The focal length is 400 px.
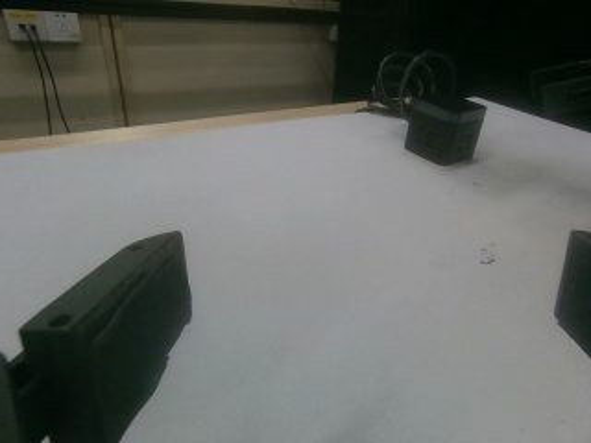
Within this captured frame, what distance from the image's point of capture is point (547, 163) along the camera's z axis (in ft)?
1.402

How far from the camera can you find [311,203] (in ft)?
1.018

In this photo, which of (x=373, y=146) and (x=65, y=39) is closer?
(x=373, y=146)

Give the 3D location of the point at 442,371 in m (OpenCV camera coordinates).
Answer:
(0.069, 0.071, 0.182)

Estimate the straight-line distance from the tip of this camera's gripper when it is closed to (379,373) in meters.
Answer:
0.095

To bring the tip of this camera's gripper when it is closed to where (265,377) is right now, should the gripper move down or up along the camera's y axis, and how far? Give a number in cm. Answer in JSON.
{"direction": "down", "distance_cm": 6.2}

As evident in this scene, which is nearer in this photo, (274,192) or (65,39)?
(274,192)

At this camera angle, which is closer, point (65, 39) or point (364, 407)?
point (364, 407)

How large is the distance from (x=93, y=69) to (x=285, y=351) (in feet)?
4.585

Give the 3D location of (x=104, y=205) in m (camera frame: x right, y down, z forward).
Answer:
(-0.131, -0.011, 0.288)

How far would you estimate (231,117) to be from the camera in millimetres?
545

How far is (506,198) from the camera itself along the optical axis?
344mm

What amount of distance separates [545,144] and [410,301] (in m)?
0.398

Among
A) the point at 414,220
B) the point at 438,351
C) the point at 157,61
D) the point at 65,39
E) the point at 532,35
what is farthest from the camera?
the point at 157,61

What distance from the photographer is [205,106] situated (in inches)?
61.66

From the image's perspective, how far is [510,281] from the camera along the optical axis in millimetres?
243

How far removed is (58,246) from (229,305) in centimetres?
11.4

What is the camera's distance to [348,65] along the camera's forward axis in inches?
54.34

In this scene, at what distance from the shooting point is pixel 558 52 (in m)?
0.731

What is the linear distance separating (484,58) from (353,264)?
0.827m

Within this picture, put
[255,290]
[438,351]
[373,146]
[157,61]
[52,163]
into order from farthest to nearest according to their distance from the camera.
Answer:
[157,61], [373,146], [52,163], [255,290], [438,351]

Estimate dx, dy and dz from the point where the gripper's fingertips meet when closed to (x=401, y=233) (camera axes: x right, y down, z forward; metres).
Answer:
(0.056, 0.002, 0.171)

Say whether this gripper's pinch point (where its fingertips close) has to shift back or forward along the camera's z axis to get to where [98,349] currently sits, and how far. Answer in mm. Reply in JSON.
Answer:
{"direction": "back", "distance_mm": 51}

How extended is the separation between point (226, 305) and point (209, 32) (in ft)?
4.746

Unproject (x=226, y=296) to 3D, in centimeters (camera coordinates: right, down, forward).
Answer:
(-3.6, 4.0, 21.8)

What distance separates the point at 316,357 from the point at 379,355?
0.100ft

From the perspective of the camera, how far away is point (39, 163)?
1.105 feet
